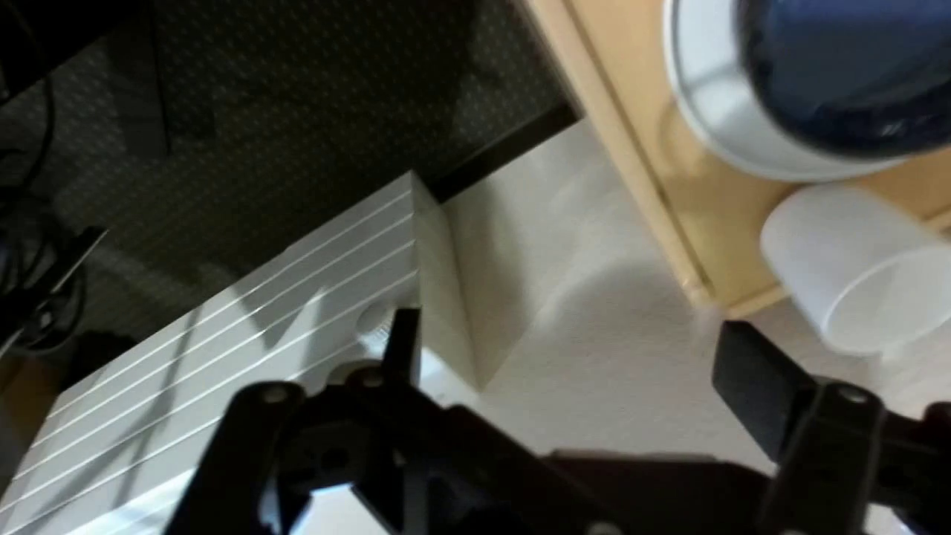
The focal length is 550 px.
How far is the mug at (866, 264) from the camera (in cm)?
36.0
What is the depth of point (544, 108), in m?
1.14
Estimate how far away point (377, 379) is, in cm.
11.4
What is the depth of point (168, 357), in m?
1.07
